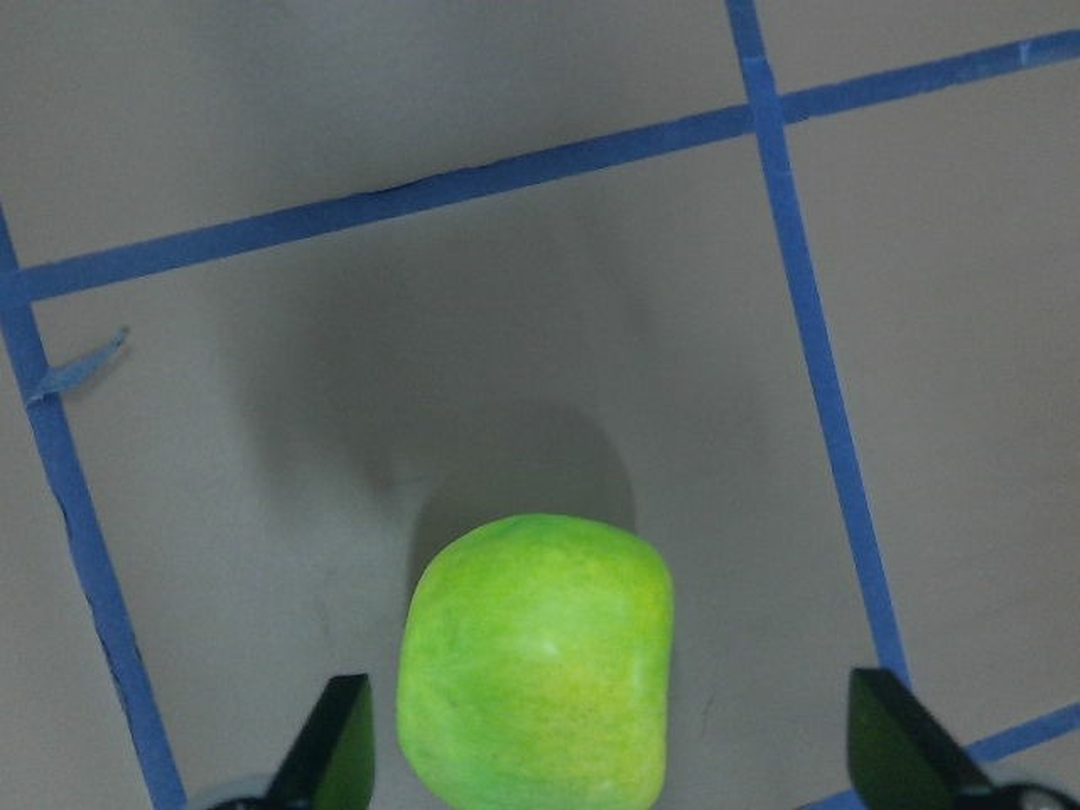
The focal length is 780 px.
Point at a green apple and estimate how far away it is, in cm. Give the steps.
Pixel: (537, 642)
Endpoints: (400, 662), (669, 662)
Span in the image = 669 − 400 = 269 px
Actual span ≈ 6.5 cm
Distance = focal length × actual span / span in the image = 780 × 6.5 / 269 = 18.8 cm
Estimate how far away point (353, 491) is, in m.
0.241
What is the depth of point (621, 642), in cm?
17.9
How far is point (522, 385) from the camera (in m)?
0.248
